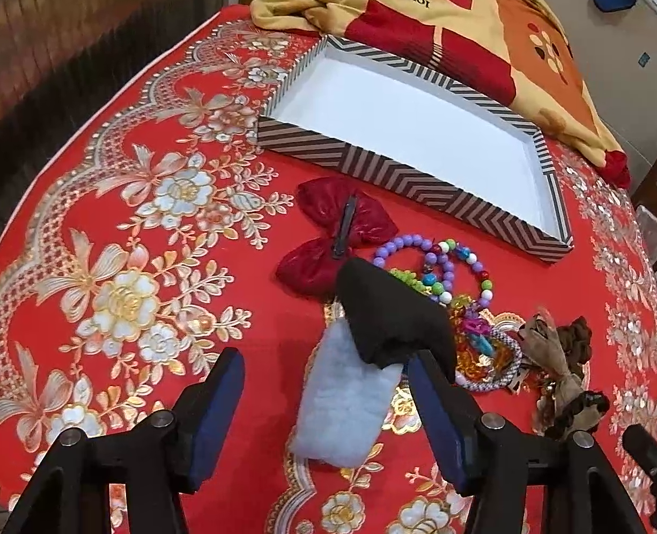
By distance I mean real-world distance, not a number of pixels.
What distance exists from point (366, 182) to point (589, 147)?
51.1cm

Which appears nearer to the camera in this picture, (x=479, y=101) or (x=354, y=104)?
(x=354, y=104)

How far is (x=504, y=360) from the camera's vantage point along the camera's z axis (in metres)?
0.23

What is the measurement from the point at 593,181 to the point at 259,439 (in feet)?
2.09

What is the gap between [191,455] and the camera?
0.211 feet

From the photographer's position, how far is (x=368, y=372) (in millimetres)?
172

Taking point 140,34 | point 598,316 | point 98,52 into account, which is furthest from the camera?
point 140,34

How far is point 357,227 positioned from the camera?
24.7 centimetres

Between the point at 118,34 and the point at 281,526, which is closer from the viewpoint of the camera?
the point at 281,526

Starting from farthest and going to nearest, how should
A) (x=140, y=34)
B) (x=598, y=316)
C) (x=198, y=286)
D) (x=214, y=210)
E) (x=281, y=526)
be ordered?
(x=140, y=34), (x=598, y=316), (x=214, y=210), (x=198, y=286), (x=281, y=526)

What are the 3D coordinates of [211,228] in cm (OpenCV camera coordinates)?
(-8.8, -3.0, 23.7)

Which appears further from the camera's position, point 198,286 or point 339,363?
point 198,286

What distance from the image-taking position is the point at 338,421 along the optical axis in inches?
6.28

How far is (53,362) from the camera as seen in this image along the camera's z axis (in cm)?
16.4

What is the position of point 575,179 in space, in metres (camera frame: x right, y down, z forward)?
(0.399, -0.146, 0.414)

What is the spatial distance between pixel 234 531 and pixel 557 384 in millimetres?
264

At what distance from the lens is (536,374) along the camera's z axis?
0.24 m

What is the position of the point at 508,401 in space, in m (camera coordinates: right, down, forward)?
(0.143, 0.105, 0.220)

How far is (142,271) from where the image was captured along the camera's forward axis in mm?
210

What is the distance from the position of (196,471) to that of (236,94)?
360 mm

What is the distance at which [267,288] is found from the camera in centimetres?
22.5

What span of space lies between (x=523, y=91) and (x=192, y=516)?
0.64m

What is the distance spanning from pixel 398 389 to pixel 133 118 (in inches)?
14.06
